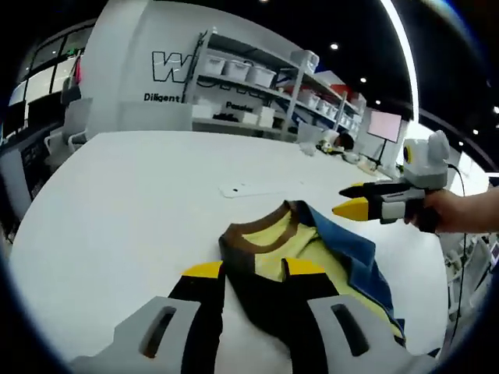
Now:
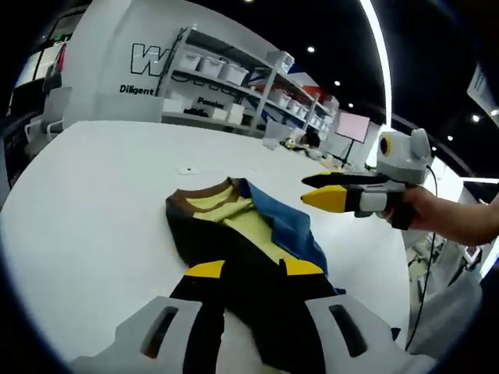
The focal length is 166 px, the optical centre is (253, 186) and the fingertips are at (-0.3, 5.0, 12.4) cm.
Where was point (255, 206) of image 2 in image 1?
[320, 237]
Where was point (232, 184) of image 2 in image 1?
[291, 209]
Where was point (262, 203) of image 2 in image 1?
[326, 232]
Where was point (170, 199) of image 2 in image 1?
[223, 238]
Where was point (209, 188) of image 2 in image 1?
[265, 216]
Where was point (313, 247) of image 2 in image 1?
[378, 277]
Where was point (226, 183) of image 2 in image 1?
[283, 208]
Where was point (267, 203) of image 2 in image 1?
[330, 231]
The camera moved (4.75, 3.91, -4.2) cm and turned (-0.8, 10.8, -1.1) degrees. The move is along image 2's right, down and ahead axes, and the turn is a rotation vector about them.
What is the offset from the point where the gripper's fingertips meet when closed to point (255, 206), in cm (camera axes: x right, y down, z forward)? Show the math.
In image 1: (320, 237)
Lens distortion: too large to triangulate
Depth ≈ 30.0 cm
Right of the camera = (x - centre x) · depth / focal length = (255 - 253) · 30.0 / 166 = 0.4 cm
Down from the camera = (y - centre y) · depth / focal length = (206 - 186) · 30.0 / 166 = 3.6 cm
Offset = (right, down, depth) - fingertips = (0.4, 3.6, 30.0) - (-0.3, 5.0, 12.4) = (0.7, -1.4, 17.6) cm
Would closing now pinch that exact spot? no
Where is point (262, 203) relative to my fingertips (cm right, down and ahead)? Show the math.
In image 1: (326, 232)
Lens distortion: too large to triangulate
Depth ≈ 30.5 cm
Right of the camera = (x - centre x) · depth / focal length = (262 - 253) · 30.5 / 166 = 1.7 cm
Down from the camera = (y - centre y) · depth / focal length = (203 - 186) · 30.5 / 166 = 3.1 cm
Offset = (right, down, depth) - fingertips = (1.7, 3.1, 30.5) - (-0.3, 5.0, 12.4) = (2.0, -1.9, 18.1) cm
Would closing now pinch that exact spot? no
